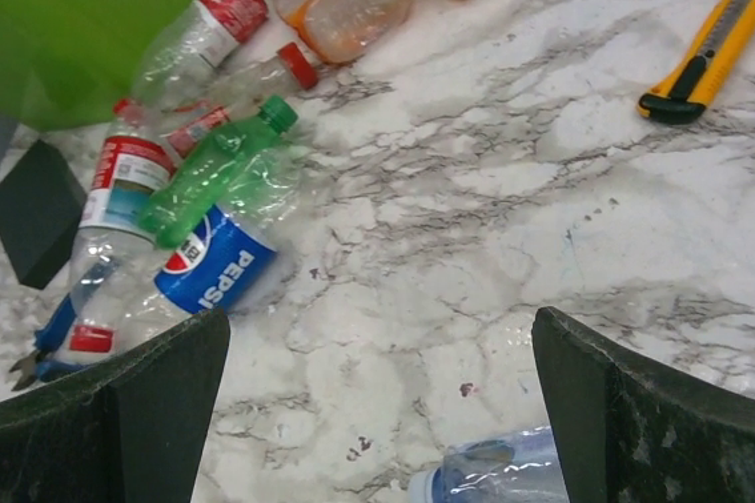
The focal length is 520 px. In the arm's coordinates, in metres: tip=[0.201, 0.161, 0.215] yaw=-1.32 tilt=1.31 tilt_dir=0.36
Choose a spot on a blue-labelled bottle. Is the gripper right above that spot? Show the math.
Blue-labelled bottle: at (496, 490)
Going straight down, the gripper lands at: (526, 408)
Offset right in the picture ~ -0.016 m
Offset up in the picture ~ -0.046 m
Picture right, in the arm's axes = (cos(yaw), sin(yaw)) = (cos(-1.32), sin(-1.32)) = (0.248, -0.969)
Picture up, in the arm's axes = (-sin(yaw), cos(yaw)) = (0.969, 0.248)
Move = offset right * picture right + offset up * picture up = -0.016 * (0.248, -0.969) + (-0.046) * (0.969, 0.248) = (-0.049, 0.004) m
New position = tip + move = (0.201, 0.161) + (-0.049, 0.004) = (0.152, 0.165) m
Length of the move = sqrt((-0.049)**2 + 0.004**2) = 0.049 m
Lined up (within 0.02 m)? 0.049 >= 0.02, so no
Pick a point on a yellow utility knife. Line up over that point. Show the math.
Yellow utility knife: at (685, 93)
Going straight down, the gripper lands at: (526, 408)
Offset right in the picture ~ 0.125 m
Offset up in the picture ~ 0.179 m
Picture right, in the arm's axes = (cos(yaw), sin(yaw)) = (cos(-1.32), sin(-1.32)) = (0.248, -0.969)
Picture up, in the arm's axes = (-sin(yaw), cos(yaw)) = (0.969, 0.248)
Move = offset right * picture right + offset up * picture up = 0.125 * (0.248, -0.969) + 0.179 * (0.969, 0.248) = (0.204, -0.077) m
New position = tip + move = (0.201, 0.161) + (0.204, -0.077) = (0.405, 0.084) m
Length of the move = sqrt(0.204**2 + (-0.077)**2) = 0.218 m
Lined up before moving (within 0.02 m)? 0.218 >= 0.02, so no
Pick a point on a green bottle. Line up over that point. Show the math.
Green bottle: at (173, 210)
Going straight down, the gripper lands at: (526, 408)
Offset right in the picture ~ -0.253 m
Offset up in the picture ~ 0.165 m
Picture right, in the arm's axes = (cos(yaw), sin(yaw)) = (cos(-1.32), sin(-1.32)) = (0.248, -0.969)
Picture up, in the arm's axes = (-sin(yaw), cos(yaw)) = (0.969, 0.248)
Move = offset right * picture right + offset up * picture up = -0.253 * (0.248, -0.969) + 0.165 * (0.969, 0.248) = (0.097, 0.286) m
New position = tip + move = (0.201, 0.161) + (0.097, 0.286) = (0.298, 0.447) m
Length of the move = sqrt(0.097**2 + 0.286**2) = 0.302 m
Lined up before moving (within 0.02 m)? 0.302 >= 0.02, so no
